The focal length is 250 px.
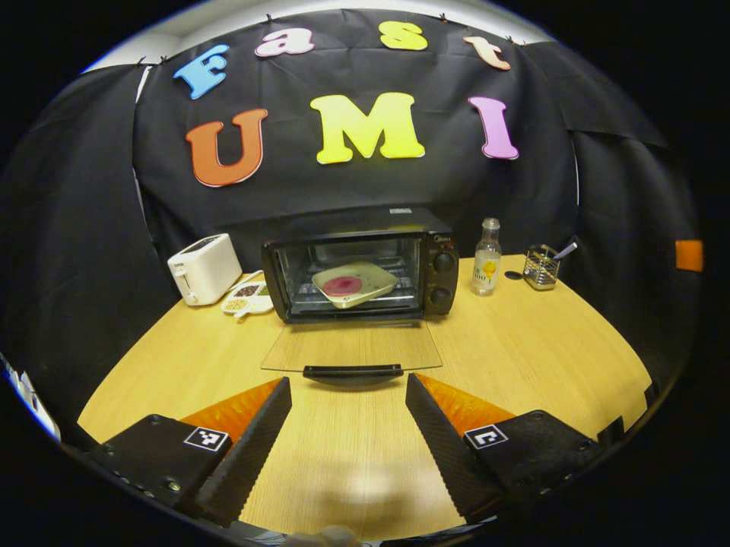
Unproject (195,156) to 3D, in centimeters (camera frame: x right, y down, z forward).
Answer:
(-58.3, -47.2, 59.9)

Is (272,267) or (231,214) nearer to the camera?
(272,267)

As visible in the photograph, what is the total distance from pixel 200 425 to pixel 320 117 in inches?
33.45

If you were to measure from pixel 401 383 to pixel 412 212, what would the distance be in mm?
394

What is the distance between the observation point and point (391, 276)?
1.544 ft

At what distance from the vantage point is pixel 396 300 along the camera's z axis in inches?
17.52

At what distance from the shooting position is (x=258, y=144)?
63.0cm

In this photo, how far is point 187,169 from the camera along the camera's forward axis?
60.7 centimetres

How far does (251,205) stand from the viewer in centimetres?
70.0

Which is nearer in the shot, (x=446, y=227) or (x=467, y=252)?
(x=446, y=227)

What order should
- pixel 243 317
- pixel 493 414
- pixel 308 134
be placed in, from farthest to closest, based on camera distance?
pixel 308 134
pixel 243 317
pixel 493 414

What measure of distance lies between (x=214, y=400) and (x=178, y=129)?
38.62 inches

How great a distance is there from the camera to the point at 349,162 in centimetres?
68.2

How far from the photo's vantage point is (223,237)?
618mm

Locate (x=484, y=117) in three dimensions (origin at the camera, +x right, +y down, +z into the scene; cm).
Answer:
(42.6, -61.6, 59.8)

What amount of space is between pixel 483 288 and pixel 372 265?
0.825ft

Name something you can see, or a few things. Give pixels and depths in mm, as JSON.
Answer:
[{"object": "small divided dish", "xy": [246, 298], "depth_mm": 541}, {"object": "dark handle", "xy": [353, 372], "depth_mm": 283}, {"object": "pale plate", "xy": [376, 279], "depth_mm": 479}]

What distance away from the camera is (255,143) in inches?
24.64
